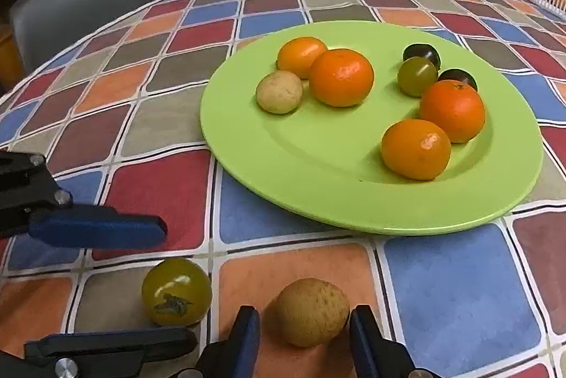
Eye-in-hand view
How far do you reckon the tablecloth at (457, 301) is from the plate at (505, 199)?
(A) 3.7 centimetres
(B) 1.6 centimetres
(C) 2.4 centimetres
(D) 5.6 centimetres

D

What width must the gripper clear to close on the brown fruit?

2.9 centimetres

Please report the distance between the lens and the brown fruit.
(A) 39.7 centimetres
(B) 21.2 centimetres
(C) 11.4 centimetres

C

